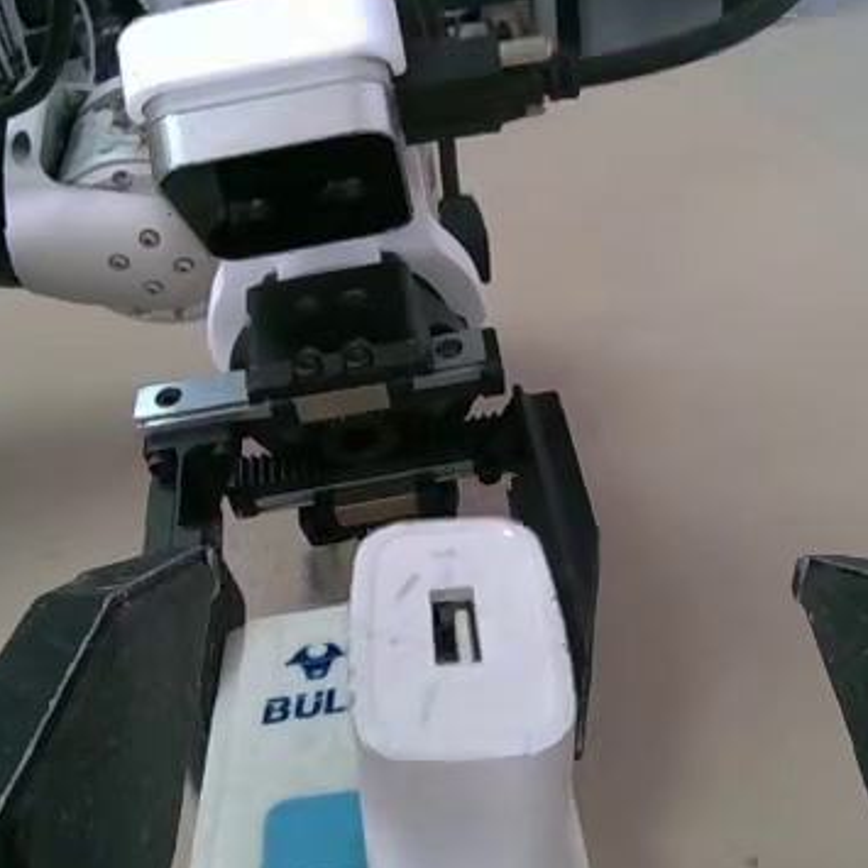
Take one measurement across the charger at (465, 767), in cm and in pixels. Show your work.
Physical span ≈ 2.5 cm
Edge pixels: (361, 780), (570, 756)
Span in pixels = √((570 - 361)² + (780 - 756)²) = 210 px
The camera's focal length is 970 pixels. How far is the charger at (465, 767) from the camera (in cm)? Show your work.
Distance = focal length · physical span / span in pixels = 970 · 2.5 / 210 = 11.5 cm
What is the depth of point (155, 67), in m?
0.16
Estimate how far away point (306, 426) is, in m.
0.21
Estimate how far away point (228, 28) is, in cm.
15.9
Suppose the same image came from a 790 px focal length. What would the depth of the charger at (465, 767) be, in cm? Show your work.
Distance = focal length · physical span / span in pixels = 790 · 2.5 / 210 = 9.4 cm
